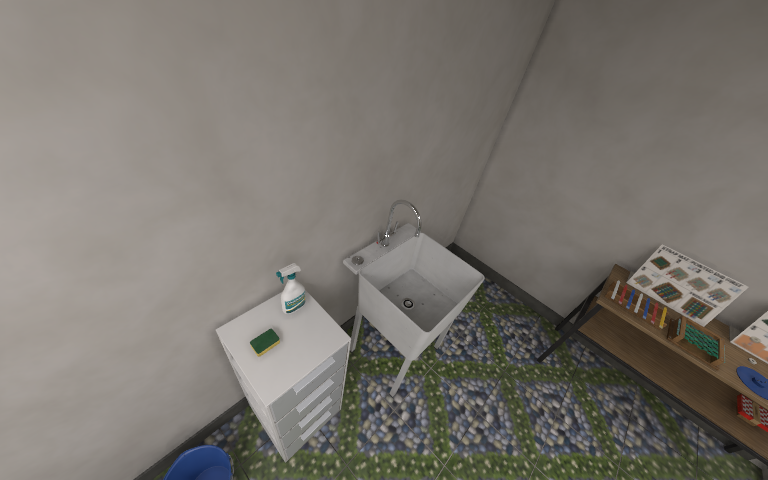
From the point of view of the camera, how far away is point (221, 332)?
117.1 cm

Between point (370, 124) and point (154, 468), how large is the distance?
192.6 cm

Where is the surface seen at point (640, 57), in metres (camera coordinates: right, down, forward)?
(1.375, -0.978, 1.559)

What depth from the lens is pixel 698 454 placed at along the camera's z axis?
1945 millimetres

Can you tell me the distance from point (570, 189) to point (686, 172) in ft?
1.864

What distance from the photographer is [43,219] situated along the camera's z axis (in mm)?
627

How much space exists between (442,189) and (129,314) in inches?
69.77

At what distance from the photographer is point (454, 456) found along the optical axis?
1.729 m

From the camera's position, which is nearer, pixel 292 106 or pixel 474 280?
pixel 292 106

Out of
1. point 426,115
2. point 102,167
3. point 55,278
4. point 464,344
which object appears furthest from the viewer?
point 464,344

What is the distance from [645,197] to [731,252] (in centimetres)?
49.6

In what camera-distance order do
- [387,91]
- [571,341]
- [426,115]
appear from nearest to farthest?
[387,91], [426,115], [571,341]

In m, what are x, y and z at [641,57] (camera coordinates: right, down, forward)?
(1.378, -0.977, 1.556)

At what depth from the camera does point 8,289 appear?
651 millimetres

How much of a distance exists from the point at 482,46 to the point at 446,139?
46.9cm

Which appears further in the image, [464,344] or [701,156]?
[464,344]

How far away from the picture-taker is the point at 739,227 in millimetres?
1560

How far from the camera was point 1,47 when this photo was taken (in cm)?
47.3

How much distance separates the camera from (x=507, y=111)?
83.30 inches

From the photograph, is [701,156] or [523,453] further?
[523,453]

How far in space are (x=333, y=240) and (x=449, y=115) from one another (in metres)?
0.917

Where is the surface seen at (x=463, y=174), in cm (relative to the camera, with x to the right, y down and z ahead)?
(59.7, -49.2, 218.6)

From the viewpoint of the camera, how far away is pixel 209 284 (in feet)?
3.437
